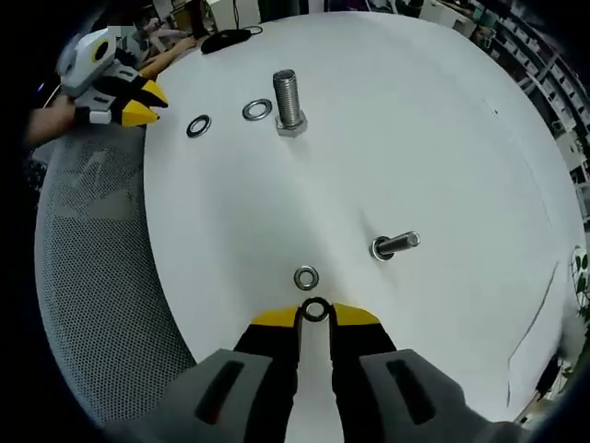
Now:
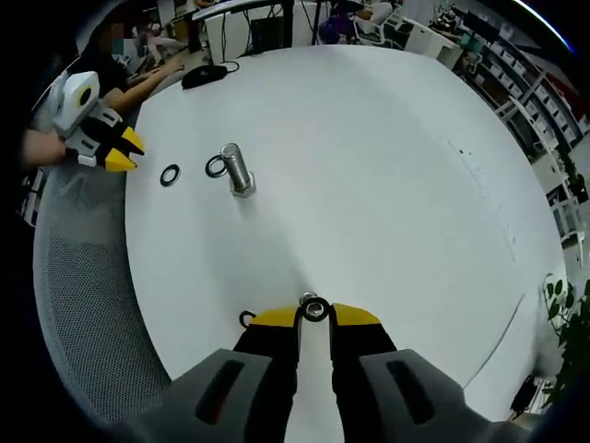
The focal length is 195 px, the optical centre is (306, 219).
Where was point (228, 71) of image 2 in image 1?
[251, 33]
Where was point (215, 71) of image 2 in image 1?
[237, 34]
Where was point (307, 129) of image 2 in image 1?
[350, 76]
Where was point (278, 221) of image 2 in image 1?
[336, 160]
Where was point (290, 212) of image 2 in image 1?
[348, 150]
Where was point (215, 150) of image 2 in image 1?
[250, 97]
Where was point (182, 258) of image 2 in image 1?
[217, 211]
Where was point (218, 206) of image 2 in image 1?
[262, 147]
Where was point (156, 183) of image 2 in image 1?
[181, 135]
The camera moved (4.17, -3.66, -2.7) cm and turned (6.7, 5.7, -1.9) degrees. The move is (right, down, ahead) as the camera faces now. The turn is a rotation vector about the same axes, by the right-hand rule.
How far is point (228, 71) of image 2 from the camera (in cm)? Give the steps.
In image 1: (251, 33)
Lens distortion: too large to triangulate
Estimated depth ≈ 33.1 cm
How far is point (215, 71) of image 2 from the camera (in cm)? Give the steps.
In image 1: (237, 34)
Lens distortion: too large to triangulate
Estimated depth ≈ 30.5 cm
